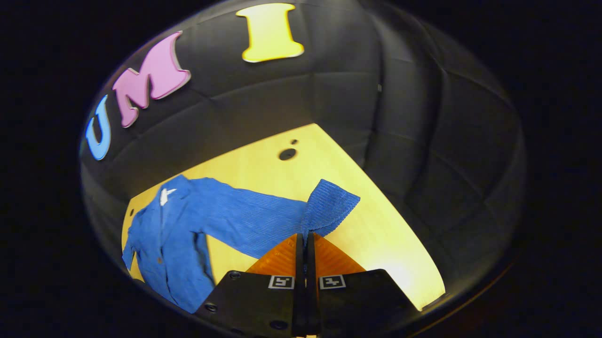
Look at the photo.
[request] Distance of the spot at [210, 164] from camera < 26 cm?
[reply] nope
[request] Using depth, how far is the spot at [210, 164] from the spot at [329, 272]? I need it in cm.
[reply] 53.9 cm
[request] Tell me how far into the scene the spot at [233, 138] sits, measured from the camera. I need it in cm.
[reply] 46.5 cm
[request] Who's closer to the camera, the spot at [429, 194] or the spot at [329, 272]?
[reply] the spot at [329, 272]
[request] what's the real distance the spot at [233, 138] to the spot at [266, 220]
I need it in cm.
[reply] 35.7 cm
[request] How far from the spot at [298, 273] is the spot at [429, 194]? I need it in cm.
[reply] 67.9 cm
